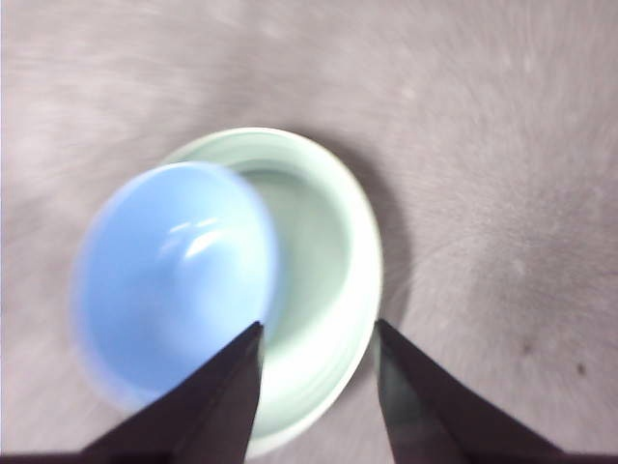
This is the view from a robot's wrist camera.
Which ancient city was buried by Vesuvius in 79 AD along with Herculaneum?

Pompeii was buried by the eruption of Vesuvius in 79 AD.

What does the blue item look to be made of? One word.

Plastic

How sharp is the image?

Rather soft and blurry

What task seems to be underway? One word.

Stacking

Determine the distance from the bowl at (165,279) to the spot at pixel (236,301). Report lengths in centimetres. No need to be exact. Spell it out.

Five centimetres

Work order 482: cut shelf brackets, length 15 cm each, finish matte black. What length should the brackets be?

The brackets should be 15 cm long each.

For the log: distance between the spot at pixel (568,114) and the spot at pixel (425,144) (centimetres)? No need to be exact. Spell it out.

Eight centimetres

